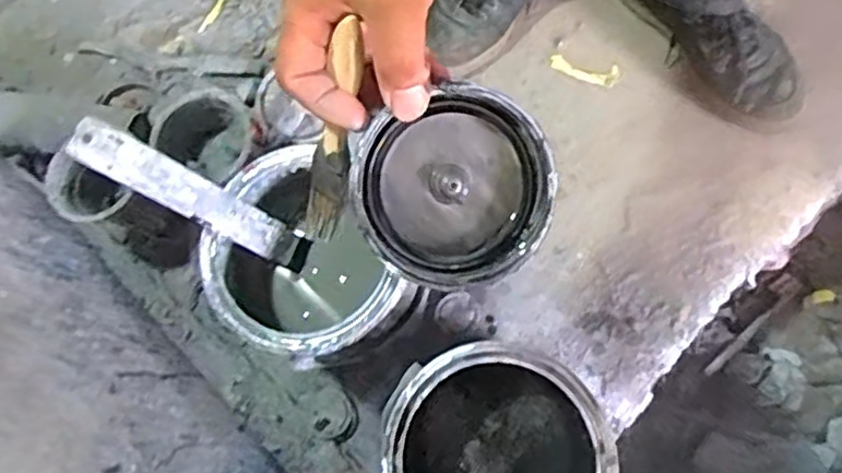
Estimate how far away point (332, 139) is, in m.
0.375
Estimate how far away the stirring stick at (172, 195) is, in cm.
55.7
